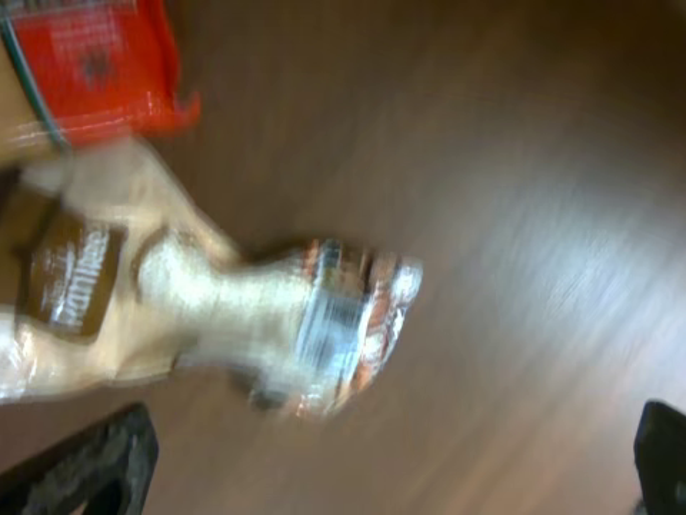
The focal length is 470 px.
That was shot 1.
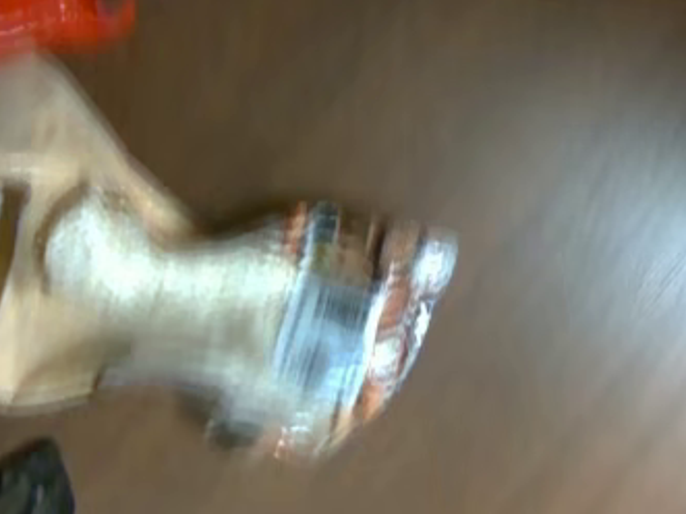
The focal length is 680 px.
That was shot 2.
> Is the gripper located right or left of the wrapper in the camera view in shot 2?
Right.
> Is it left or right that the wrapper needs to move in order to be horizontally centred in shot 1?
Right.
